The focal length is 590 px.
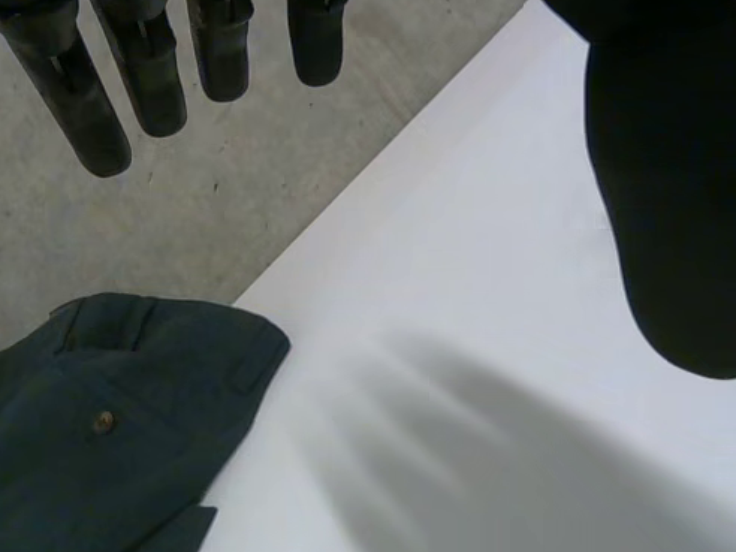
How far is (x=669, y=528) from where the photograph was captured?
17.2cm

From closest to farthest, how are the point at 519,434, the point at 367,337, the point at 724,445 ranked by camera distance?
the point at 724,445 < the point at 519,434 < the point at 367,337

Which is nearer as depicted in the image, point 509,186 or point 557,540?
point 557,540

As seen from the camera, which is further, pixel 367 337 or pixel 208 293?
pixel 208 293

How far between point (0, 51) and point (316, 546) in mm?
518

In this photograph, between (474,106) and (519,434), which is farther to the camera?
(474,106)

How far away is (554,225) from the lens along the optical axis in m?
0.310

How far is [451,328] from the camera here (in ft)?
0.995

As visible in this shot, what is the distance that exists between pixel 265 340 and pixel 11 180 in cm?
32.6

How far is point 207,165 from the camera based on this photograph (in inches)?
23.63

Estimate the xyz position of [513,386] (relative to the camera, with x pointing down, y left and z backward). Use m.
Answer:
(0.046, -0.060, -0.245)

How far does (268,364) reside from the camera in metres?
0.396

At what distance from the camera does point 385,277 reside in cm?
40.1

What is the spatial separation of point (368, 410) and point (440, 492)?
0.250 ft

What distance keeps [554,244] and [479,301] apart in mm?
46

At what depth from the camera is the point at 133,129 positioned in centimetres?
56.7

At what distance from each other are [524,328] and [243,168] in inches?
16.71

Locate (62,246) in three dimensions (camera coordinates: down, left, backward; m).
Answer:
(-0.030, 0.301, -0.561)

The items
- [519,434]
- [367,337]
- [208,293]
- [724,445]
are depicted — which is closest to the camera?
[724,445]

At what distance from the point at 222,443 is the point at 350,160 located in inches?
15.11

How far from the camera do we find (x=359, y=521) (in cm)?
24.5

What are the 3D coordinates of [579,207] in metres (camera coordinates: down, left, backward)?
(-0.035, -0.107, -0.307)

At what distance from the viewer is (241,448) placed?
0.358 metres
